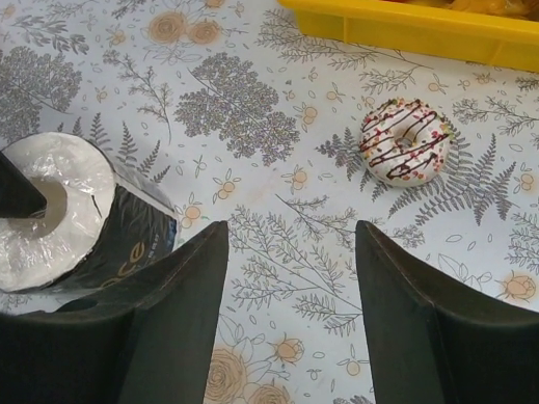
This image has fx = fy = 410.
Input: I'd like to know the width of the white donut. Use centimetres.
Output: roughly 6.5 cm
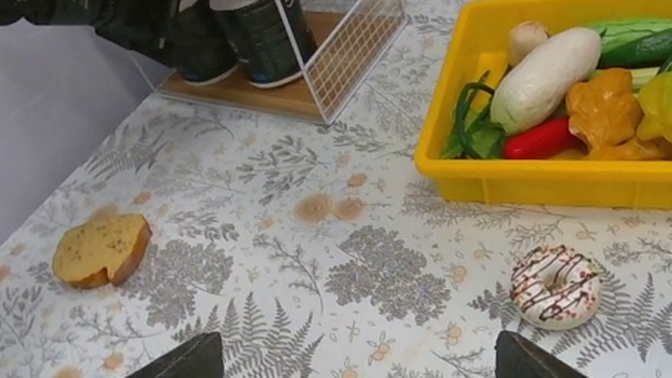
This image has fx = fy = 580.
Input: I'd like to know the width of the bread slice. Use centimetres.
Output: roughly 10.9 cm
